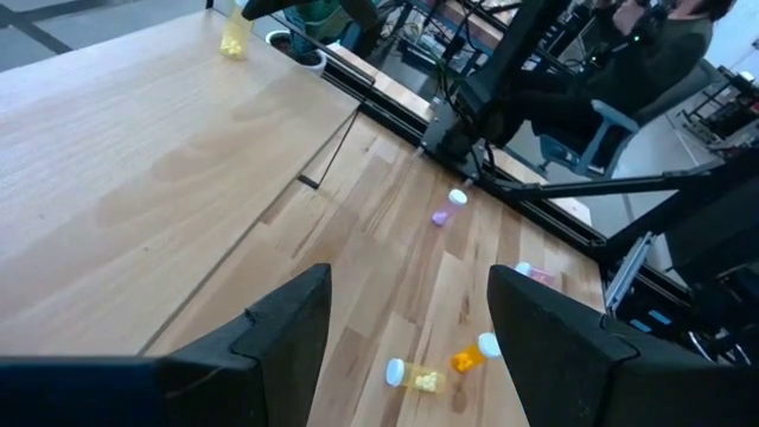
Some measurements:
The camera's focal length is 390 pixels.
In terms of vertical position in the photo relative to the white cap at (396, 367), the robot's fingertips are further up.
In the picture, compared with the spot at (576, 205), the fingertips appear lower.
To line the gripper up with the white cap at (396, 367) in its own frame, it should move 0.5cm to the right and 23.3cm down.
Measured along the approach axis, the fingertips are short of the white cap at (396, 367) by 23.1cm.
